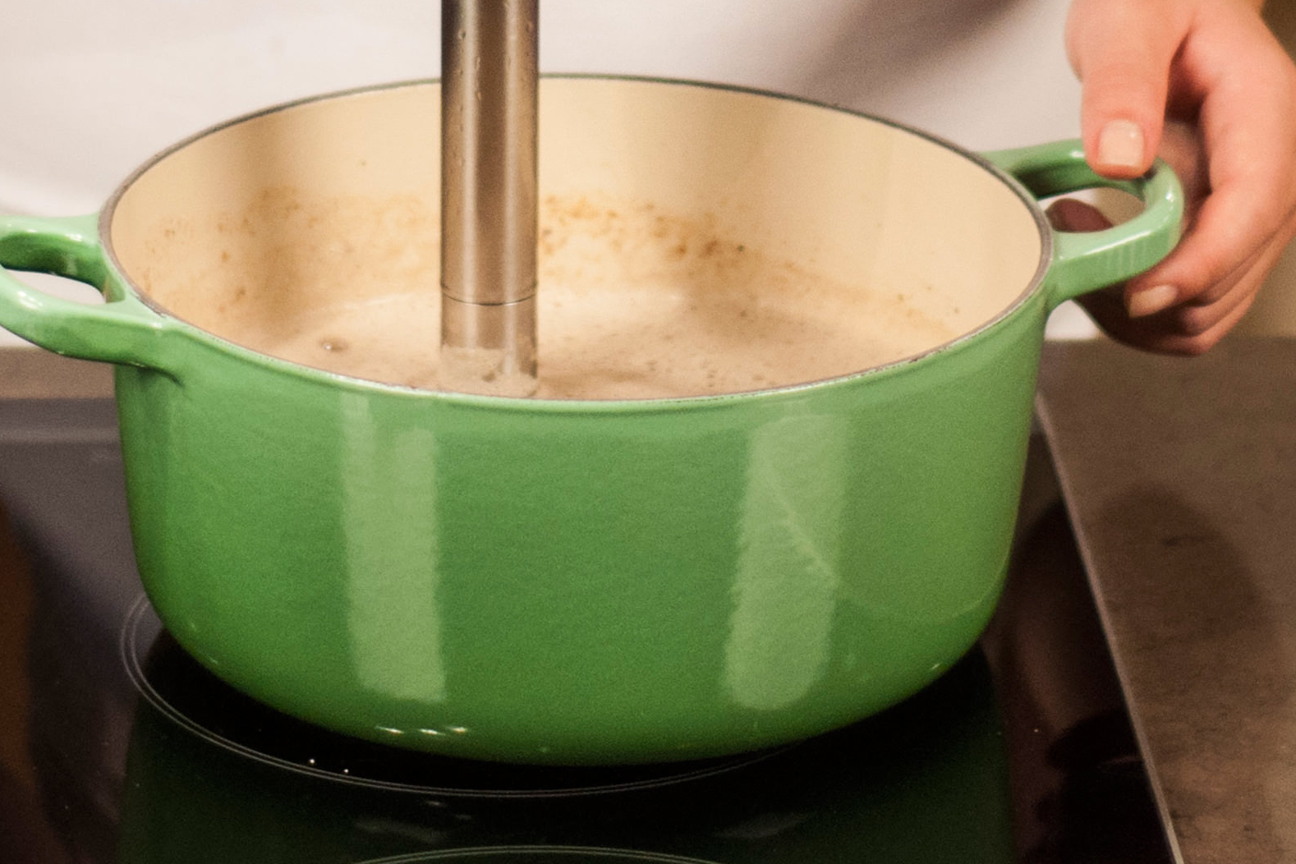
1. Measure the cream-colored pot interior for me, longest side. Reply in plain English.
I make the cream-colored pot interior about 27.1 centimetres.
2. Looking at this photo, what's the depth of the cream-colored pot interior? Reply in plain English.
Close to 87.1 centimetres.
